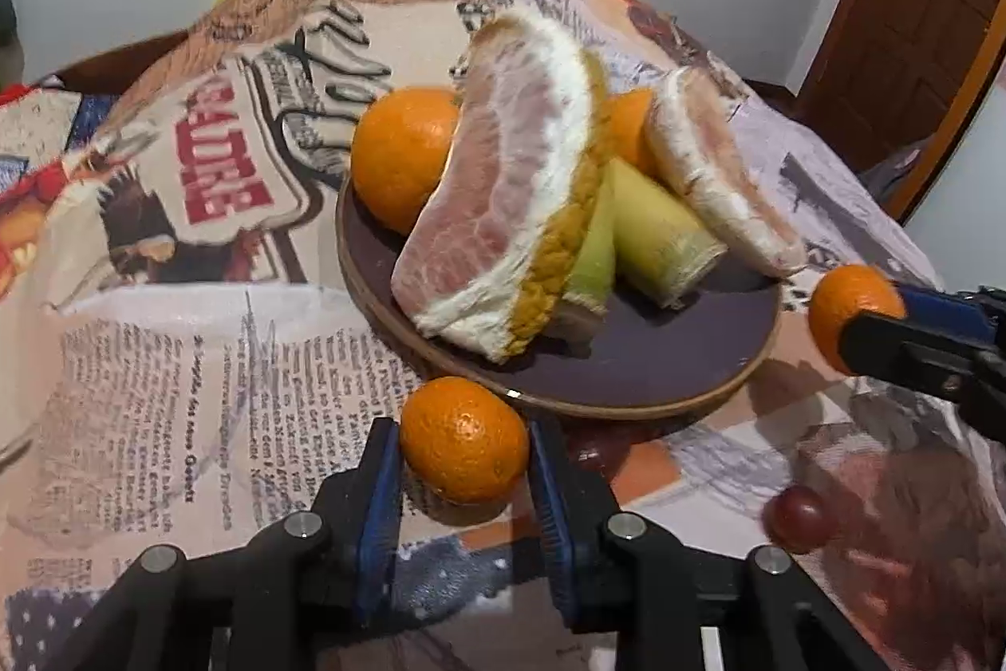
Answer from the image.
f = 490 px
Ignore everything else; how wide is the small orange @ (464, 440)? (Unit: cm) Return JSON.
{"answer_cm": 3.2}

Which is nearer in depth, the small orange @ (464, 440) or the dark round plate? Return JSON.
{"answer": "small orange"}

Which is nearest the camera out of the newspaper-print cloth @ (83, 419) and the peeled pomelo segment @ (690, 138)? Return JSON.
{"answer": "newspaper-print cloth"}

